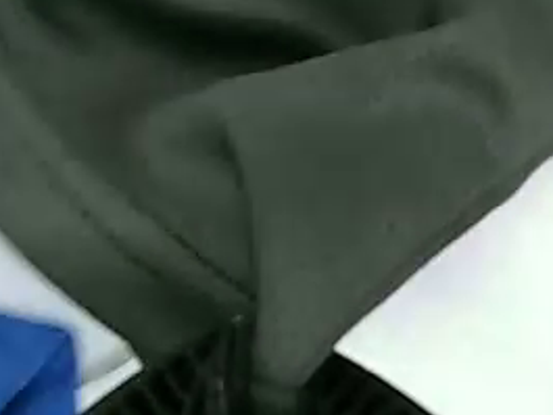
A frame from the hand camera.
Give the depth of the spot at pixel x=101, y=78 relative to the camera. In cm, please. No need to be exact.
19 centimeters.

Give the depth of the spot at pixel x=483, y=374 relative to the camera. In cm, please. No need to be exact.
23 centimeters.

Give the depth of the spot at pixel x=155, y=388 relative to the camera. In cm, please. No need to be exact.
12 centimeters.

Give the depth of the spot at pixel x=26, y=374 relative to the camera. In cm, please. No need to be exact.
22 centimeters.

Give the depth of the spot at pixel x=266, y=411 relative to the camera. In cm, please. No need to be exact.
12 centimeters.

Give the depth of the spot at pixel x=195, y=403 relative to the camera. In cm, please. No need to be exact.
12 centimeters.

